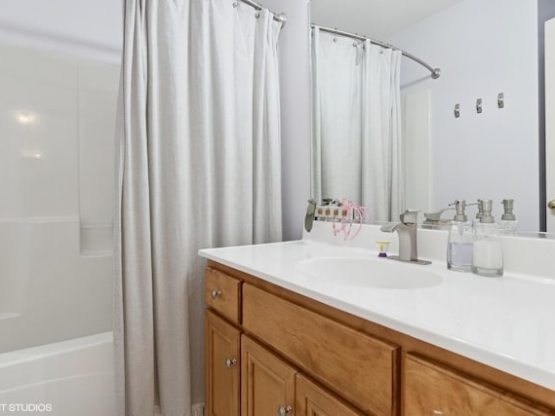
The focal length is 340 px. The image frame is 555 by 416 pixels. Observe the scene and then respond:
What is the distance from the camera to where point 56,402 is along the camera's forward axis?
1237 mm

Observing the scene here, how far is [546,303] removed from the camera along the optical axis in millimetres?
662

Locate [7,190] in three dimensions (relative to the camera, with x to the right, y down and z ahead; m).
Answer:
(-1.40, -0.09, 1.79)

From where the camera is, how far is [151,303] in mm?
1319

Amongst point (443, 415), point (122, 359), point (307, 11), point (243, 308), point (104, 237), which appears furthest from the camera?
point (104, 237)

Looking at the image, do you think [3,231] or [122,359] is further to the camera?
[3,231]

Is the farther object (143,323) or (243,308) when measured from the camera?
(143,323)

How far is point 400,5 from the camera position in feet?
4.24

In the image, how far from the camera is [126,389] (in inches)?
51.0

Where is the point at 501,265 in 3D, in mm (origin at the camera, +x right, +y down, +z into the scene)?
(575, 147, 864)

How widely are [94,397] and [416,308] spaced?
49.9 inches

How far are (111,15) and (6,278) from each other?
156 cm

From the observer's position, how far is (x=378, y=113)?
1.38 m

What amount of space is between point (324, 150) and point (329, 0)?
68 centimetres

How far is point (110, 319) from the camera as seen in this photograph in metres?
2.07

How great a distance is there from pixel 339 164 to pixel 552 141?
31.4 inches

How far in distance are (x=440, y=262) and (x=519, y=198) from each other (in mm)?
280

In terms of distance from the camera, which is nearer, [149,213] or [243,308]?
[243,308]

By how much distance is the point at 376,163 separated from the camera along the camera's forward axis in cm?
139

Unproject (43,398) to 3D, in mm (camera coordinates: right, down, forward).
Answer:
(-827, 676, 1223)

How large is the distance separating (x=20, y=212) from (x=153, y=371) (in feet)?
3.84

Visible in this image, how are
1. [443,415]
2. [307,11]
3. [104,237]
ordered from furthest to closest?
[104,237]
[307,11]
[443,415]

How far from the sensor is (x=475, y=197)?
1036 mm
